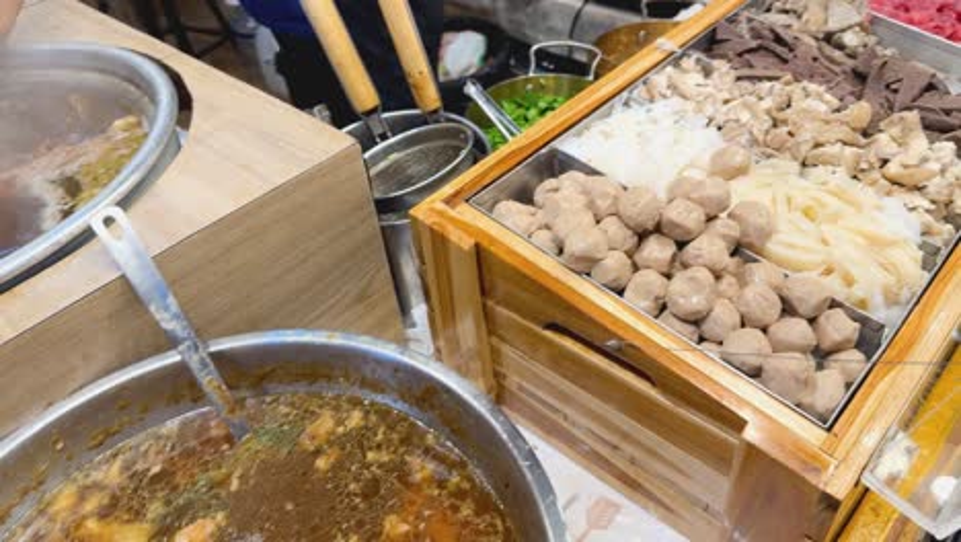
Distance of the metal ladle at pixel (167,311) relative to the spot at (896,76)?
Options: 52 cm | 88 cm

88 cm

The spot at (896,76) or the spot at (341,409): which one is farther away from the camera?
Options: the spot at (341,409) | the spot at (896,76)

the spot at (896,76)

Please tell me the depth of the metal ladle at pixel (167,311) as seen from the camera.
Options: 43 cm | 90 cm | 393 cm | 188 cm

90 cm

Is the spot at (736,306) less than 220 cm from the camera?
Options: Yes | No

Yes

